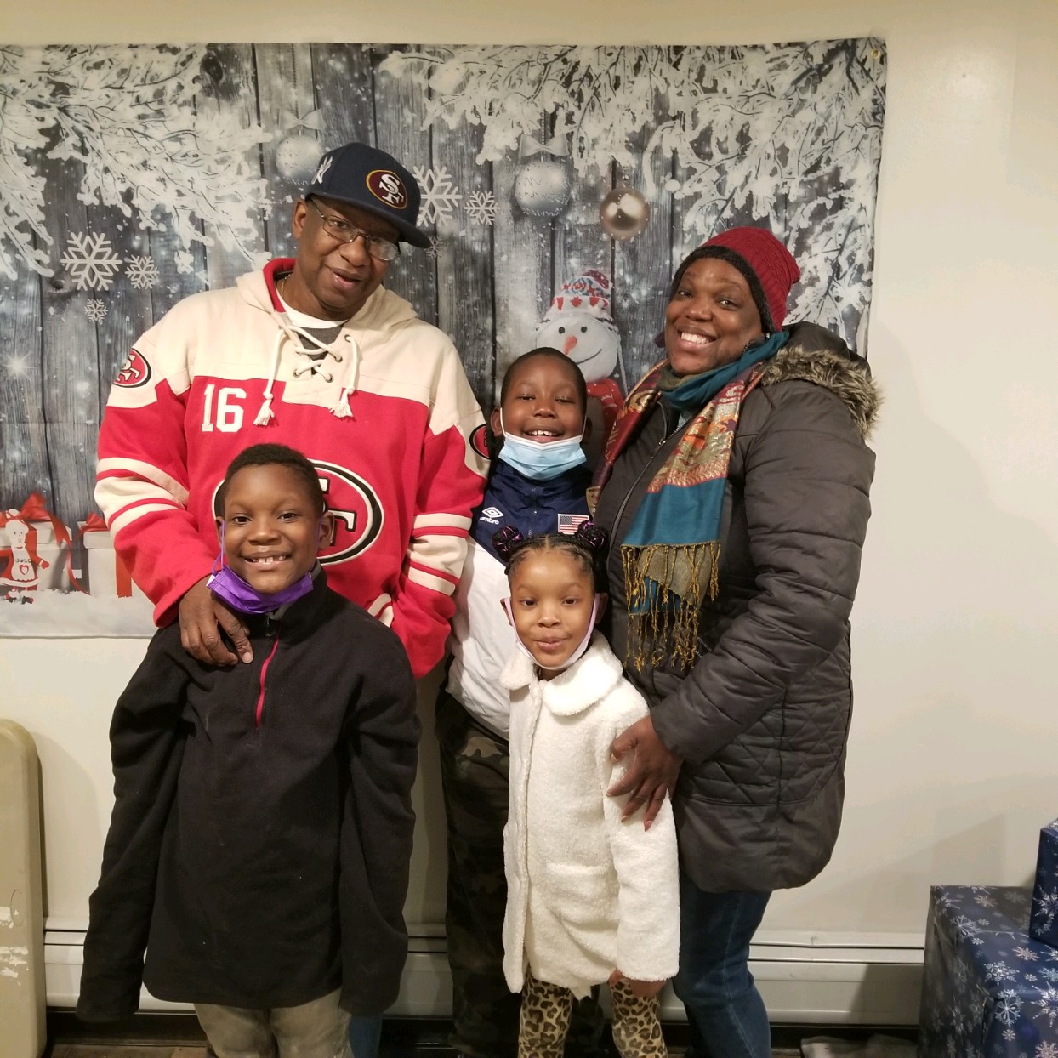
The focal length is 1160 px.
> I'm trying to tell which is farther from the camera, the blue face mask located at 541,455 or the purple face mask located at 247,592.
blue face mask
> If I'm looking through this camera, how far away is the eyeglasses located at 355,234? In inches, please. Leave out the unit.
64.1
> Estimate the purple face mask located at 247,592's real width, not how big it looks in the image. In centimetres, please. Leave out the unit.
15.0
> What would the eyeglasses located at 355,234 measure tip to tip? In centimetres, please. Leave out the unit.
15.0
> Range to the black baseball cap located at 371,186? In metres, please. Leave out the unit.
1.617
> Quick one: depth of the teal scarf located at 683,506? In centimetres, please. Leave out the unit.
148.1
